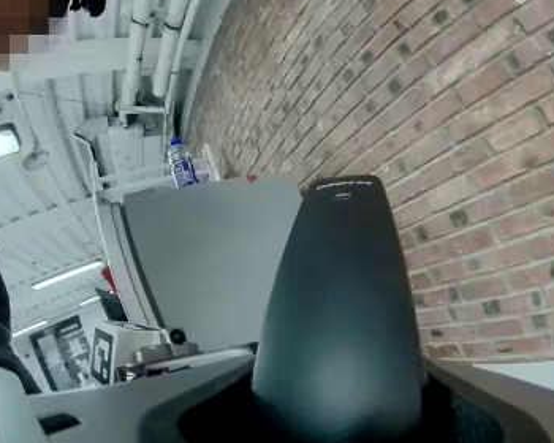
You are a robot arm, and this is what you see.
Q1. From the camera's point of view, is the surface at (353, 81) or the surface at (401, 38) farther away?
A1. The surface at (353, 81) is farther.

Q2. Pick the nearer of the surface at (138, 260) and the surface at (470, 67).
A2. Pretty sure it's the surface at (470, 67).

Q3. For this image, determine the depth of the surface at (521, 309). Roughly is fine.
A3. 322 millimeters from the camera.

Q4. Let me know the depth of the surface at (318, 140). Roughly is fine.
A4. Its depth is about 760 millimeters.

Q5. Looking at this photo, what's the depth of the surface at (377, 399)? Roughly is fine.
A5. Around 67 millimeters.

